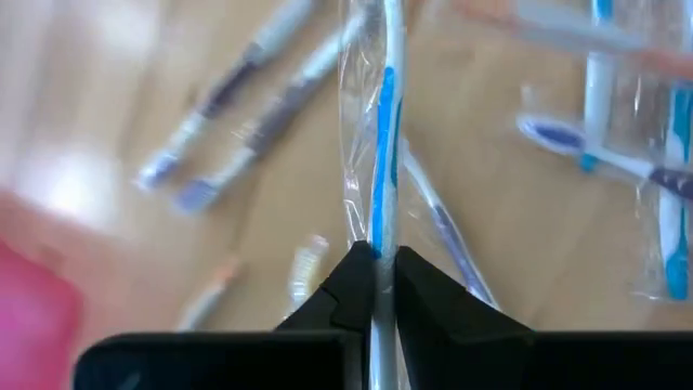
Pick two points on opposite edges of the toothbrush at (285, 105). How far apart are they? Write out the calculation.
Real size ≈ 17.6 cm
Edges: (185, 211), (363, 25)
Apparent size = √((363 - 185)² + (211 - 25)²) = 257 px
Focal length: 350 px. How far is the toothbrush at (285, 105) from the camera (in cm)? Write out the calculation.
Depth = focal length · real size / apparent size = 350 · 17.6 / 257 = 24.0 cm
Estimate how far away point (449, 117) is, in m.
0.203
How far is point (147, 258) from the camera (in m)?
0.264
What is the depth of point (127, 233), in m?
0.268
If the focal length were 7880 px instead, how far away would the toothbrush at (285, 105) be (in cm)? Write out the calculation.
Depth = focal length · real size / apparent size = 7880 · 17.6 / 257 = 539.6 cm
